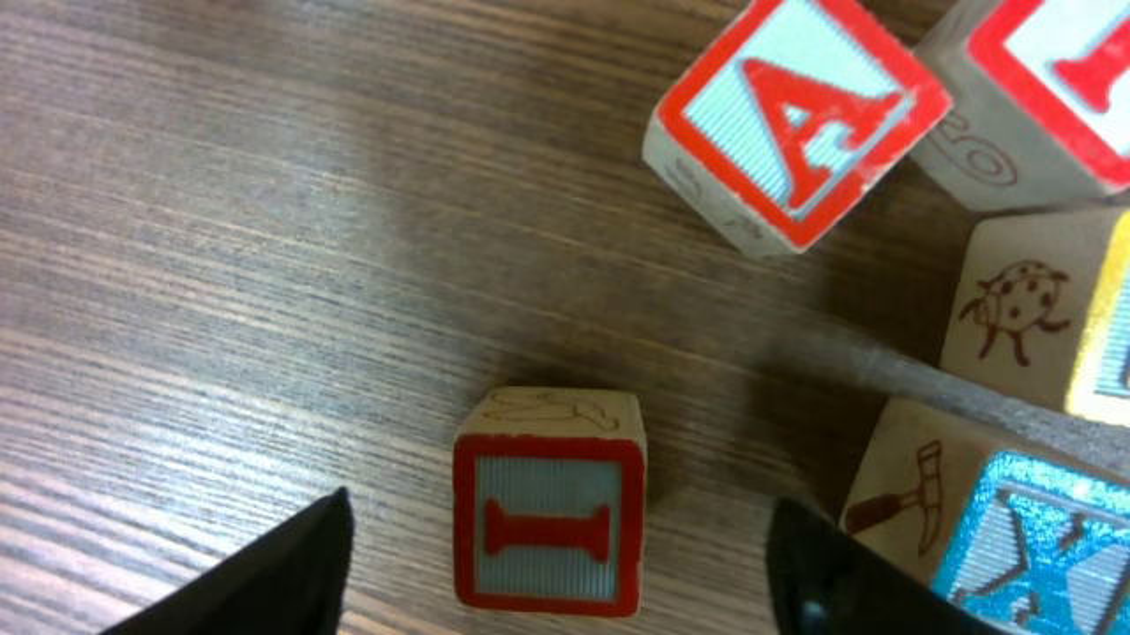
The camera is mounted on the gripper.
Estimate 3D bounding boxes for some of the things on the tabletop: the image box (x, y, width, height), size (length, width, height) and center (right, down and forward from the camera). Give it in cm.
wooden letter block: [454, 388, 192, 229]; [2.9, 2.8, 3.2]; [-0.1, 2.9, 10.1] cm

